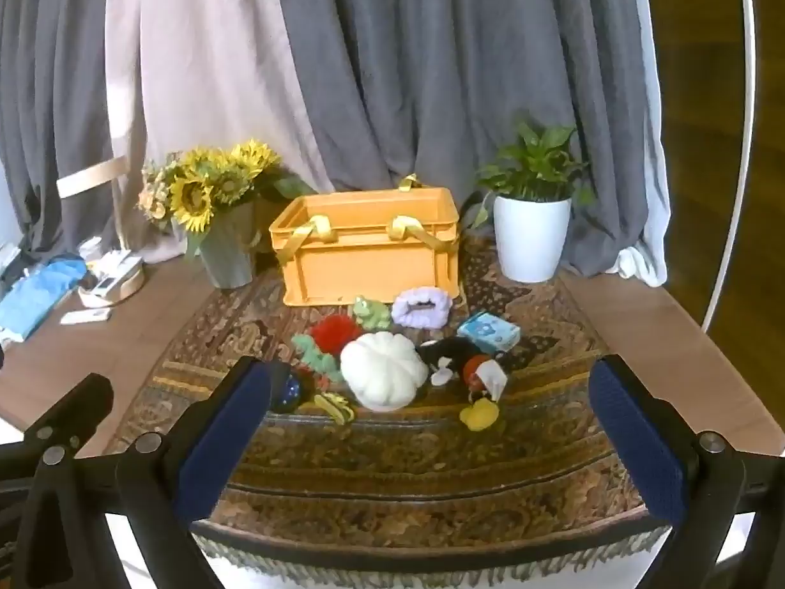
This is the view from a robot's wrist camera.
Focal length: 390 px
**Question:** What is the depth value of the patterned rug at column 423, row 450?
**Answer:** about 36.4 cm

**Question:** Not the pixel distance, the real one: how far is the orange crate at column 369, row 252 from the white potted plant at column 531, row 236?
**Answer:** about 26.7 cm

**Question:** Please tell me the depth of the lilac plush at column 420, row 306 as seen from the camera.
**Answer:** about 56.8 cm

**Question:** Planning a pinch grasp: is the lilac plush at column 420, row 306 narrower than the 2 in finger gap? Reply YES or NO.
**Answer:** NO

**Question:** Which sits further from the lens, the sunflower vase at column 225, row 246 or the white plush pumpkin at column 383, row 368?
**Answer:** the sunflower vase

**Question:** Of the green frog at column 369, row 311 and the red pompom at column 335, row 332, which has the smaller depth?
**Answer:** the red pompom

